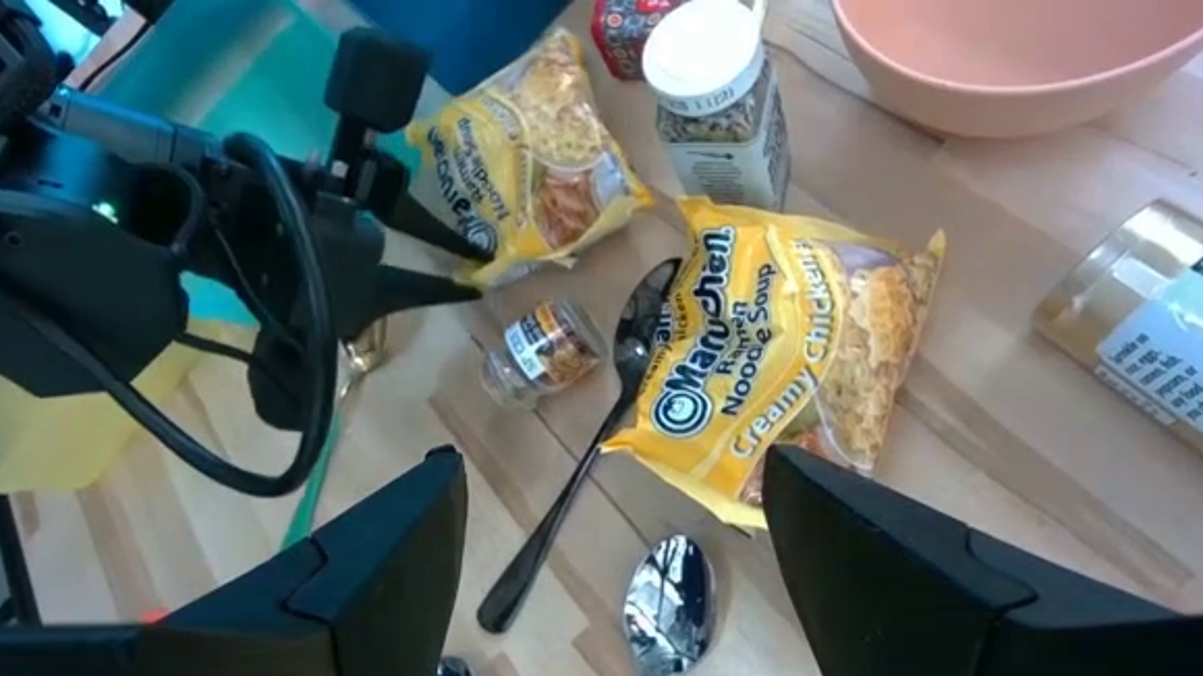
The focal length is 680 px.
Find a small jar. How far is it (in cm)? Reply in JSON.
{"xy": [554, 349], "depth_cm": 32.2}
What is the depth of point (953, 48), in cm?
31.5
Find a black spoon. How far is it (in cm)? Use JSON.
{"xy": [641, 314], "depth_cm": 32.2}
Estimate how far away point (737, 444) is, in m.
0.26
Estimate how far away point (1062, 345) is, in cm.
24.9
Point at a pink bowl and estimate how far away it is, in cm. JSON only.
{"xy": [992, 69], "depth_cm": 30.6}
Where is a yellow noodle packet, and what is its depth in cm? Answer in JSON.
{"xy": [799, 301], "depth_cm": 25.9}
